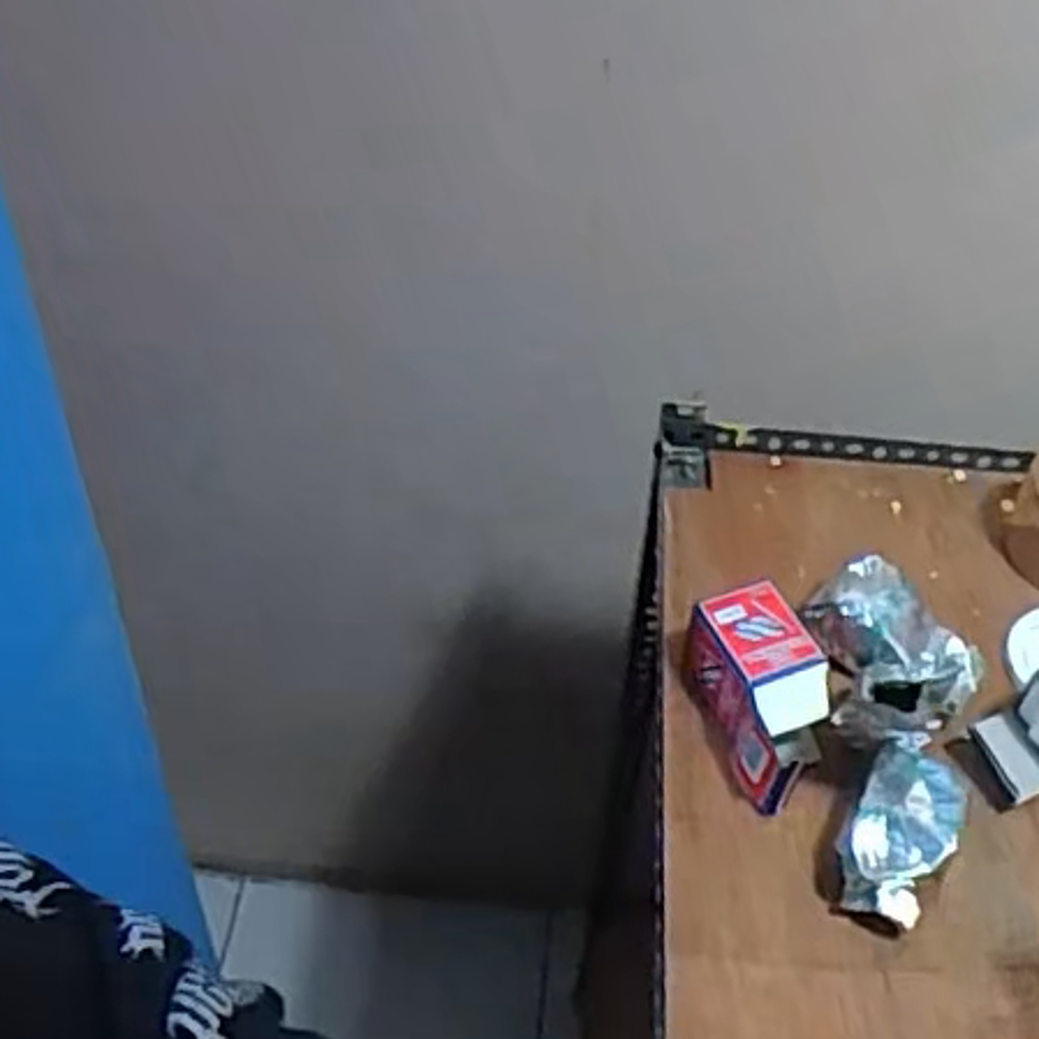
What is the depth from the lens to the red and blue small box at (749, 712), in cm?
75.5
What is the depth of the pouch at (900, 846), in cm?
70.5
